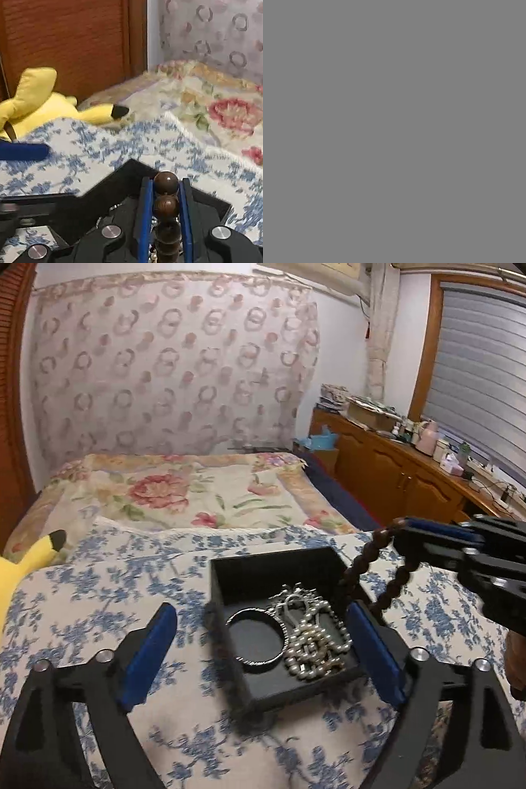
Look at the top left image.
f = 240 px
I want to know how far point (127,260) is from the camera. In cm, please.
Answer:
I'd say 7.3 cm.
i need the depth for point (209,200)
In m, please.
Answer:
It's about 0.222 m away.
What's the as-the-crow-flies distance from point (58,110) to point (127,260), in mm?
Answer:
The distance is about 653 mm.
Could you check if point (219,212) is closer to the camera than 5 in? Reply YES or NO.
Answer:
NO
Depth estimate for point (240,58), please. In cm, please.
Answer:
180.0 cm or so.
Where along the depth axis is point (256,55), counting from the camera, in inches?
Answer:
I'd say 66.9 in.
